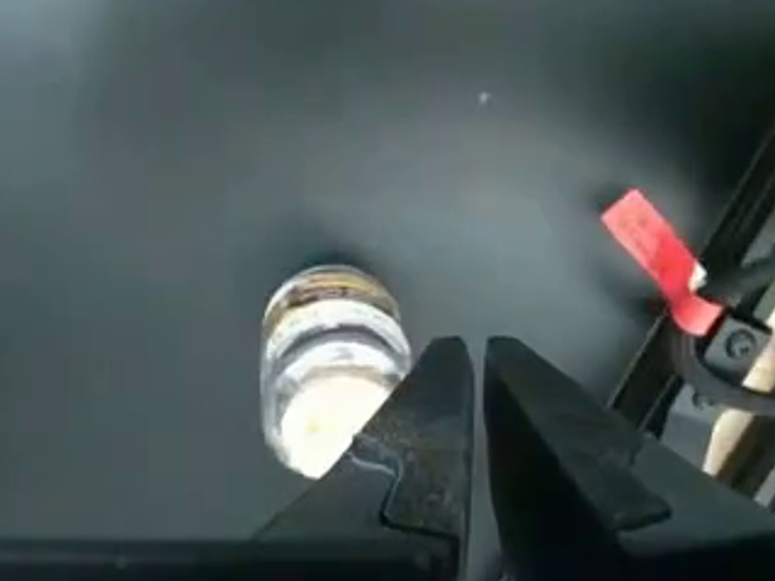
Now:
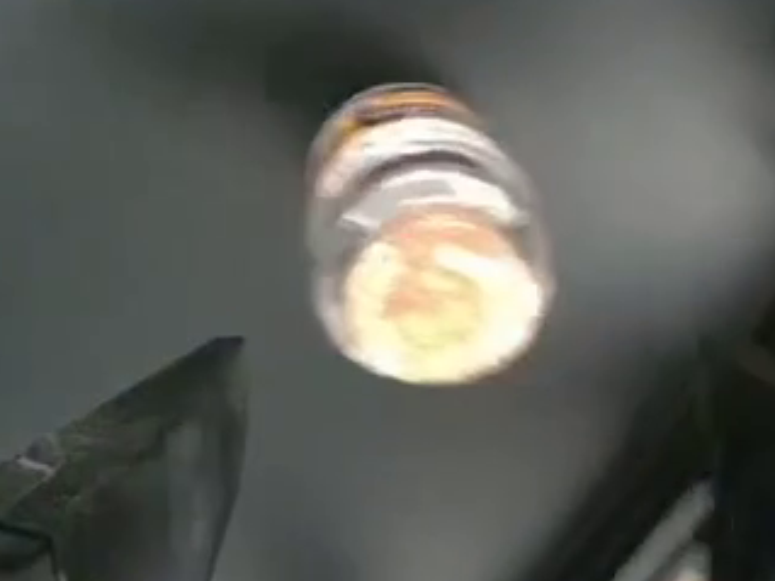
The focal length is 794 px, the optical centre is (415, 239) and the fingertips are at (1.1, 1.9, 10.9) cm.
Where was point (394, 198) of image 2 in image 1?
[311, 360]
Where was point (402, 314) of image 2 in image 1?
[316, 435]
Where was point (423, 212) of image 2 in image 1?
[331, 369]
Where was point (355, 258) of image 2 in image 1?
[287, 401]
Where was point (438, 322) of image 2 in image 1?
[341, 438]
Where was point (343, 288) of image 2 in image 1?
[281, 420]
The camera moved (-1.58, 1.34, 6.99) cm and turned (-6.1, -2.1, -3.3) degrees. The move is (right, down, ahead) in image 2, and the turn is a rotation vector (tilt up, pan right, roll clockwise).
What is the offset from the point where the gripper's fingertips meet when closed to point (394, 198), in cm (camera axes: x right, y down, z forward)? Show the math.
In image 1: (311, 360)
Lens distortion: small
Without the rotation = (311, 360) rotated by (6.1, 2.1, 3.3) degrees = (337, 269)
Shift in y = 269 - 198 = 71 px
Pixels from centre = 269 - 239 = 30 px
Depth = (focal length * move down - pixels from centre * move ahead) / shift = (794 * 1.34 - 30 * 6.99) / 71 = (1063.96 - 209.7) / 71 = 854.26 / 71 = 12.0 cm
Right of the camera = (x - centre x) * depth / focal length = (394 - 415) * 12.0 / 794 = -0.3 cm
Down from the camera = (y - centre y) * depth / focal length = (198 - 239) * 12.0 / 794 = -0.6 cm
Offset = (right, down, depth) - fingertips = (-0.3, -0.6, 12.0) - (1.1, 1.9, 10.9) = (-1.4, -2.5, 1.1) cm
Between the fingers? no
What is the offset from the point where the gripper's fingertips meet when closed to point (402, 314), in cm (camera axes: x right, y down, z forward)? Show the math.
In image 1: (316, 435)
Lens distortion: small
Without the rotation = (316, 435) rotated by (6.1, 2.1, 3.3) degrees = (339, 342)
Shift in x = 339 - 402 = -63 px
Pixels from centre = 339 - 415 = -76 px
Depth = (focal length * move right - pixels from centre * move ahead) / shift = (794 * (-1.58) - (-76) * 6.99) / (-63) = (-1254.52 - (-531.24)) / (-63) = -723.28 / (-63) = 11.5 cm
Right of the camera = (x - centre x) * depth / focal length = (402 - 415) * 11.5 / 794 = -0.2 cm
Down from the camera = (y - centre y) * depth / focal length = (314 - 239) * 11.5 / 794 = 1.1 cm
Offset = (right, down, depth) - fingertips = (-0.2, 1.1, 11.5) - (1.1, 1.9, 10.9) = (-1.3, -0.8, 0.6) cm
Between the fingers? maybe
